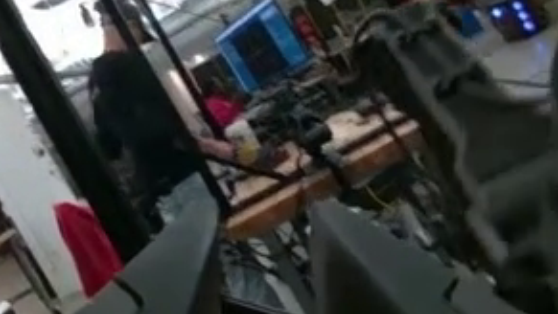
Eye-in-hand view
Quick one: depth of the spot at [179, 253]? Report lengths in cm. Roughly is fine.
approximately 8 cm
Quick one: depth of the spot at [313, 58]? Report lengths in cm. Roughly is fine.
approximately 338 cm
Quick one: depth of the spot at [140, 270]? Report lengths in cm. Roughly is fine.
approximately 8 cm
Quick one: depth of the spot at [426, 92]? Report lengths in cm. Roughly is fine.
approximately 42 cm
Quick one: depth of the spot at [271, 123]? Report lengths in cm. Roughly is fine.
approximately 276 cm
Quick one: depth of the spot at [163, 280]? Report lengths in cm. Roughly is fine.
approximately 7 cm
